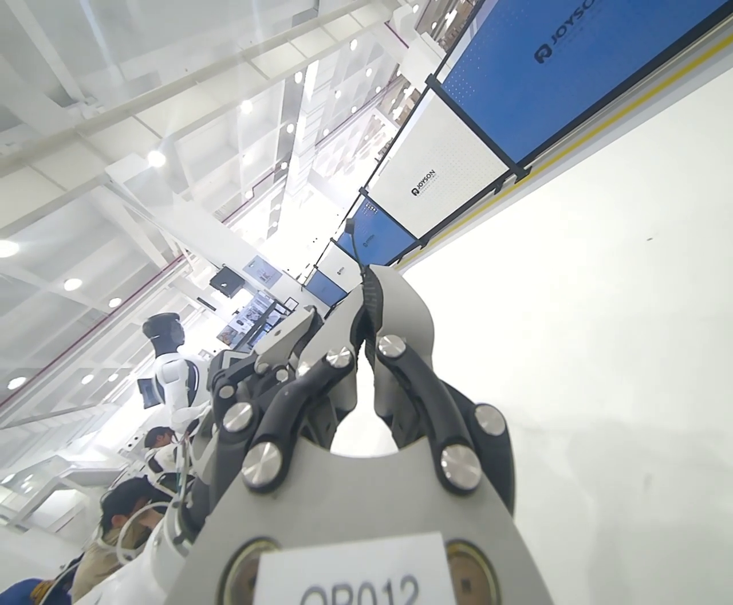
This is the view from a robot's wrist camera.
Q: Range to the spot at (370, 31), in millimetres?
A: Somewhere near 6441 mm.
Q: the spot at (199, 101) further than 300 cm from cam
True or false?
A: true
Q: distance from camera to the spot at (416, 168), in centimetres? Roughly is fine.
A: Approximately 245 cm.
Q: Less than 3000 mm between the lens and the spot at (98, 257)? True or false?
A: false
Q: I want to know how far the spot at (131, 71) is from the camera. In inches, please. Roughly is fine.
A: Looks like 155 in.
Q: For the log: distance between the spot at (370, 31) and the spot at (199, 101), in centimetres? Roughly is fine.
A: Looks like 478 cm.
